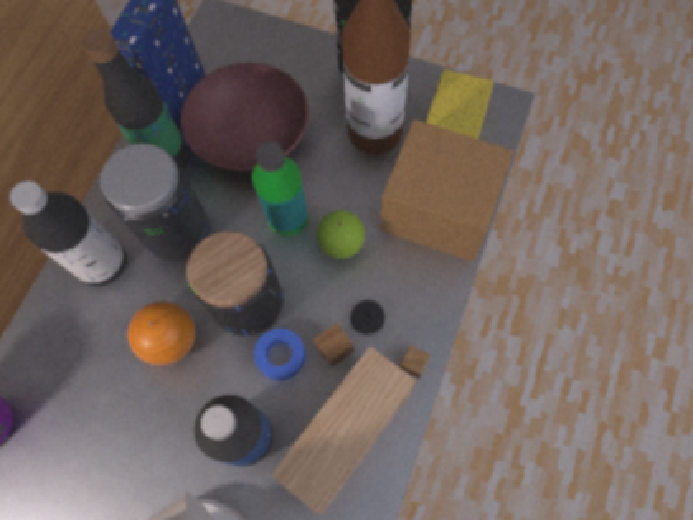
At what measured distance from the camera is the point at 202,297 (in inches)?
25.32

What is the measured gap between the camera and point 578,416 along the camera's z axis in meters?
1.433

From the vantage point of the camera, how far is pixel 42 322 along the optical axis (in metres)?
0.768

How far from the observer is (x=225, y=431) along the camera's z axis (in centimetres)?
57.8

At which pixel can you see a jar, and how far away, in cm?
[155, 200], 65.7 cm

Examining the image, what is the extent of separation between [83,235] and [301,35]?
444 millimetres

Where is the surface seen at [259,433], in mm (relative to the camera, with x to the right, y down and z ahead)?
(-88, 175, 624)

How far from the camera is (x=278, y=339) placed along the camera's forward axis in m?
0.730

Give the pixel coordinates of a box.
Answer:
(444, 190)

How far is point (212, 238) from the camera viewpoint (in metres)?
0.665

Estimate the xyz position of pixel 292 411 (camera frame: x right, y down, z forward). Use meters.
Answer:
(-0.062, 0.177, 0.717)

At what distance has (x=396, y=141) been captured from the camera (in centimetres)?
83.3

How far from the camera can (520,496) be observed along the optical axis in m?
1.374

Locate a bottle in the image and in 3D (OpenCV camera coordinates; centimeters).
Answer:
(375, 55), at (3.1, -21.9, 66.0)

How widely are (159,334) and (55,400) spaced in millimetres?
163

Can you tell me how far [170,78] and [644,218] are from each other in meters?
1.312

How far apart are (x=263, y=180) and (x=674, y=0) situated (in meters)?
1.782
